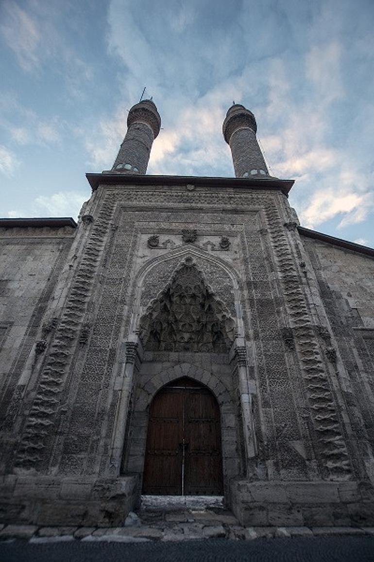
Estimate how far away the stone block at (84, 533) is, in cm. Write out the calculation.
Endpoints: (74, 536), (95, 528)
Real span ≈ 26.0 cm
Span in the image = √((95 − 74)² + (536 − 528)²) = 22 px
Focal length ≈ 280 px
Depth = focal length × real span ÷ span in the image = 280 × 26.0 ÷ 22 = 330.9 cm
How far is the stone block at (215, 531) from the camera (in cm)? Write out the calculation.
Endpoints: (202, 532), (225, 531)
Real span ≈ 26.7 cm
Span in the image = √((225 − 202)² + (532 − 531)²) = 23 px
Depth = focal length × real span ÷ span in the image = 280 × 26.7 ÷ 23 = 325.0 cm
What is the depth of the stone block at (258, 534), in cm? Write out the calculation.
Endpoints: (244, 533), (275, 531)
Real span ≈ 35.4 cm
Span in the image = √((275 − 244)² + (533 − 531)²) = 31 px
Depth = focal length × real span ÷ span in the image = 280 × 35.4 ÷ 31 = 319.7 cm
